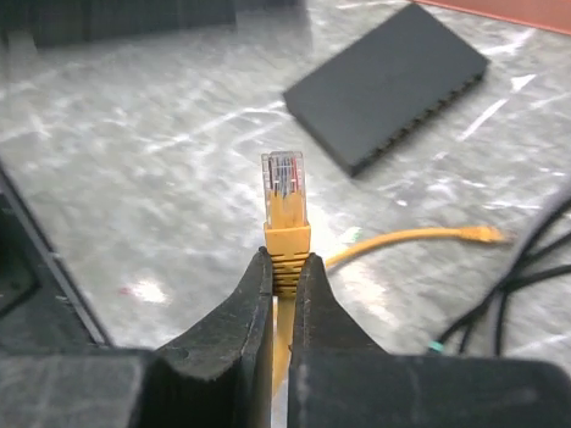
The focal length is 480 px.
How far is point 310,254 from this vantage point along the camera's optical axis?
0.142m

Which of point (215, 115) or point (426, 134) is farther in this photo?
point (215, 115)

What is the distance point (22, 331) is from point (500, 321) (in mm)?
387

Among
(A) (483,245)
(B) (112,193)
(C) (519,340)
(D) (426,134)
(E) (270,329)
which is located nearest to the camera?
(E) (270,329)

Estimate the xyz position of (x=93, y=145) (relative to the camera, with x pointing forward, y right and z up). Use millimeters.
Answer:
(481, -190, 68)

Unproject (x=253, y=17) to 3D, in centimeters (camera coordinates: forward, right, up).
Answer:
(11.3, -0.8, 4.7)

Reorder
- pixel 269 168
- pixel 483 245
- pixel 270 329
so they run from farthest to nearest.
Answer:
1. pixel 483 245
2. pixel 269 168
3. pixel 270 329

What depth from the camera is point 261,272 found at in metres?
0.125

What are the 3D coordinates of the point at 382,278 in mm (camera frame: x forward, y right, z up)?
(378, 77, -51)

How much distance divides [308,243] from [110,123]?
0.406 meters

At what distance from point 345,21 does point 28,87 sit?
348mm

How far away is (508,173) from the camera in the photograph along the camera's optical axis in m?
0.392

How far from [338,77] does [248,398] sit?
1.301 ft

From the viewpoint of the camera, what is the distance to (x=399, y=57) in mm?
425

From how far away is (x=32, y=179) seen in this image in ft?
1.570

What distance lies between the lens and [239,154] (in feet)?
1.462

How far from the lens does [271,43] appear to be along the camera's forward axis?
1.606ft

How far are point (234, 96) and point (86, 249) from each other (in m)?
0.198

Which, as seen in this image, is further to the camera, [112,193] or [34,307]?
[112,193]

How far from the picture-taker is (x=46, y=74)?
53.0 cm

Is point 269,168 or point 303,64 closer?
point 269,168

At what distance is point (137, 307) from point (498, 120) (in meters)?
0.350

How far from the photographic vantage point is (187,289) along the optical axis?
0.405m
